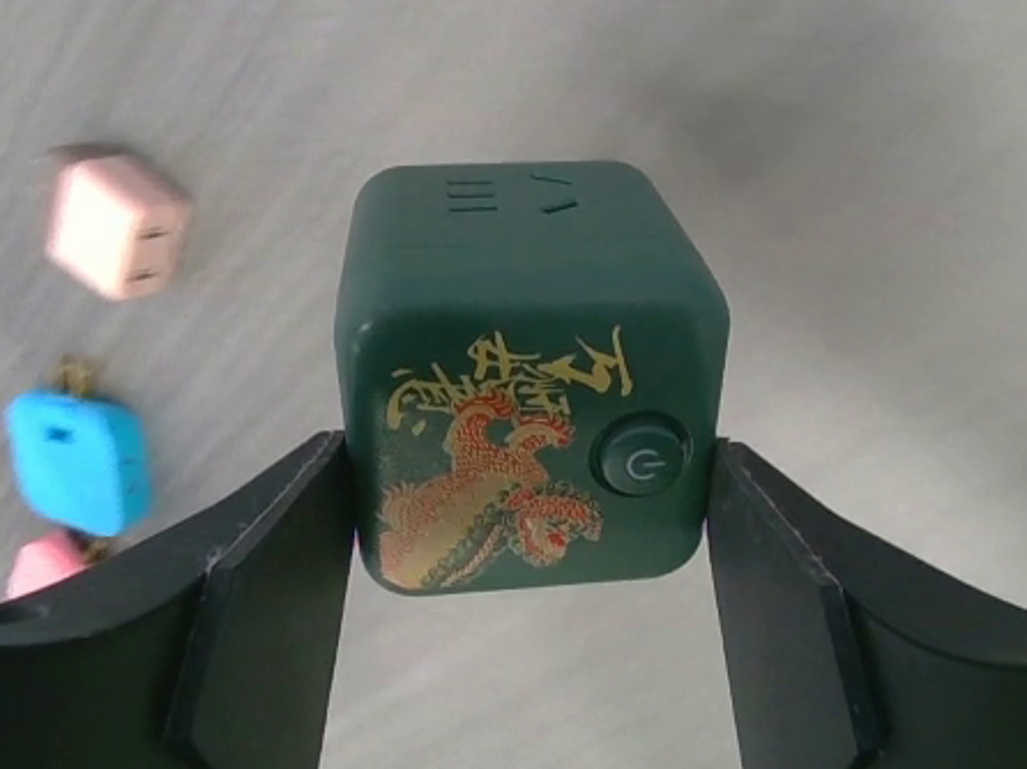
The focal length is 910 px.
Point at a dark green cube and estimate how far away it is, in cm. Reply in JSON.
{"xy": [530, 328], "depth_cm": 11.9}
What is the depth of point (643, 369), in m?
0.123
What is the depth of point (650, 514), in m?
0.134
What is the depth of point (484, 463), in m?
0.126
